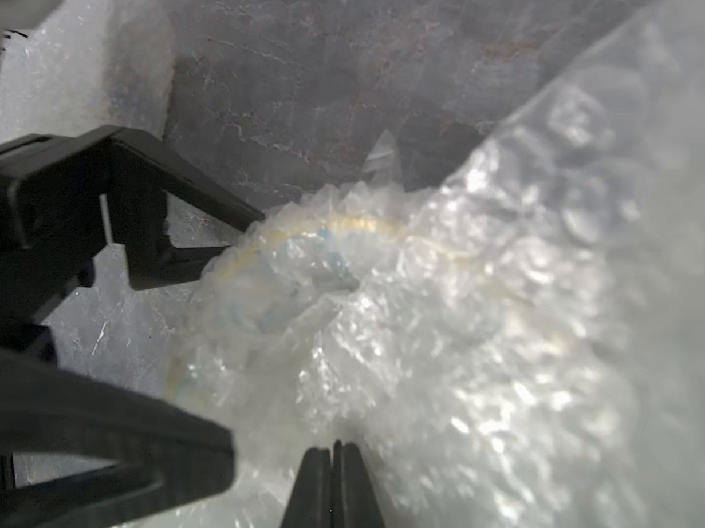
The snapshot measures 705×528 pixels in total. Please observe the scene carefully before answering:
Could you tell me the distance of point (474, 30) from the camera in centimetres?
14.3

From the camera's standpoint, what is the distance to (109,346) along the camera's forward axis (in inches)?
10.11

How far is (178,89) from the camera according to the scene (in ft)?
0.840

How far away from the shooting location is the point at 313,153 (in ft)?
0.585

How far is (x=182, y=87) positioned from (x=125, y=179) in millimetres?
147

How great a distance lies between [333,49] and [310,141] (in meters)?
0.043

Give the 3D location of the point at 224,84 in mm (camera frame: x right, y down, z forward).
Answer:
(-79, -102, 226)

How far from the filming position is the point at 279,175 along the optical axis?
7.43 inches

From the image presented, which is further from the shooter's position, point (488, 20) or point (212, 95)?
point (212, 95)

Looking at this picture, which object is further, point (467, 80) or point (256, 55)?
point (256, 55)

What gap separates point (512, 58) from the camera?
0.438ft

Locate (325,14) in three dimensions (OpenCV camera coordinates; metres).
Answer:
(-0.014, -0.118, 0.188)

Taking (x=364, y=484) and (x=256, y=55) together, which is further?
(x=256, y=55)

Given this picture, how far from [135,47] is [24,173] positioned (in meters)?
0.145

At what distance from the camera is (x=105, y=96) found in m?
0.188

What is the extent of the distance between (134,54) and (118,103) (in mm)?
34

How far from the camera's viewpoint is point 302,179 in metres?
0.180
